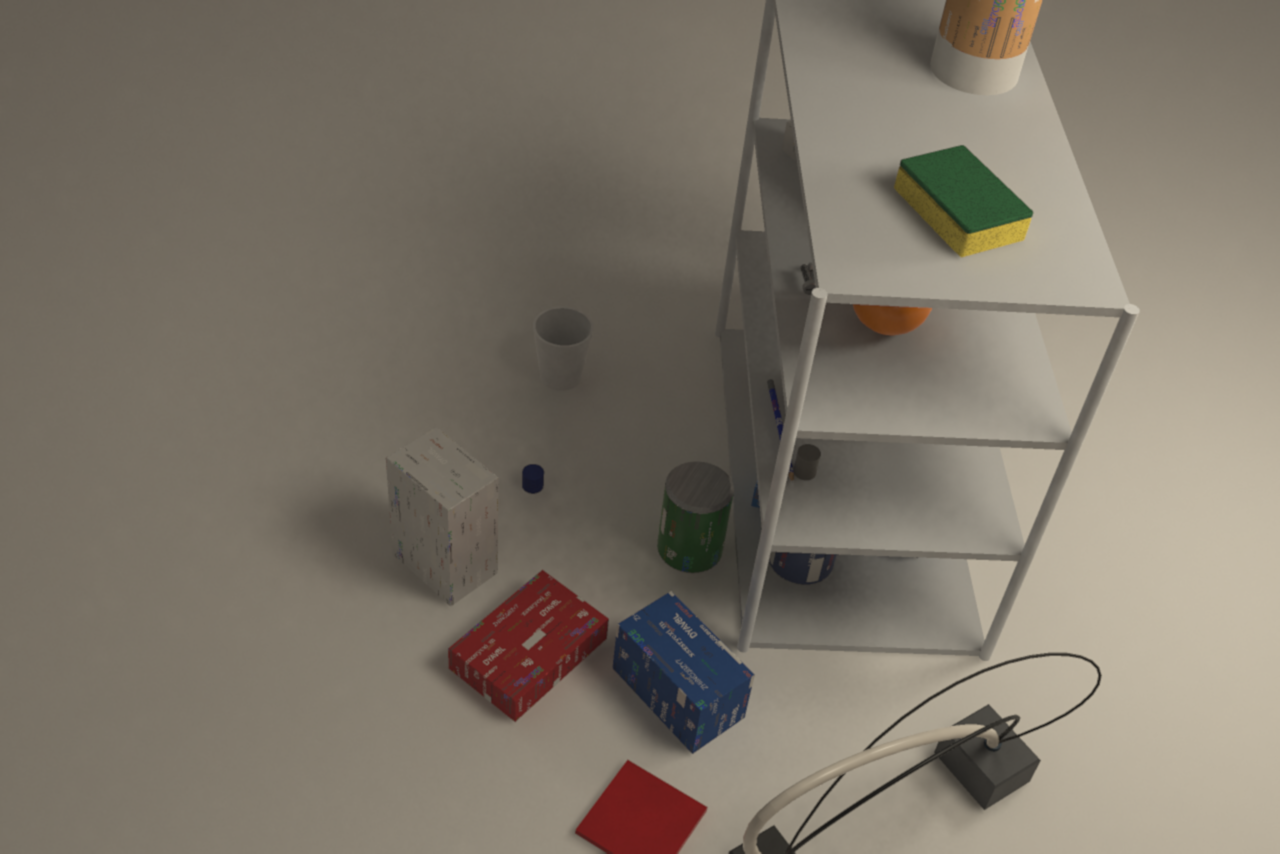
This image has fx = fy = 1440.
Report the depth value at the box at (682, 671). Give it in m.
1.40

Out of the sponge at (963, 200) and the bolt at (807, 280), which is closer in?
sponge

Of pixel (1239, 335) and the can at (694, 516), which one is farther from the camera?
pixel (1239, 335)

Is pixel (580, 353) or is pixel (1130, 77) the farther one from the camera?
pixel (1130, 77)

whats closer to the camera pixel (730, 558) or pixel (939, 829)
pixel (939, 829)

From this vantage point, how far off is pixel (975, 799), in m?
1.42

